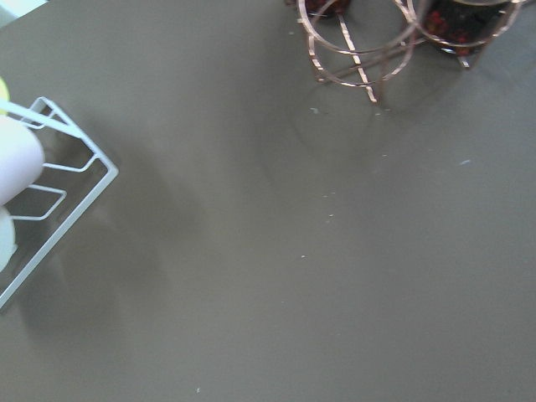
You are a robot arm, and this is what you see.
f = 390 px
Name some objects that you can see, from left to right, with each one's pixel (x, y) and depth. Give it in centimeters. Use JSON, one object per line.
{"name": "white cup", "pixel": [7, 226], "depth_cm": 34.5}
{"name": "white cup", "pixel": [22, 155], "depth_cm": 32.7}
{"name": "white wire rack", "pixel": [44, 115], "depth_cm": 45.6}
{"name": "glass jar", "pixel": [460, 28], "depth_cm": 32.0}

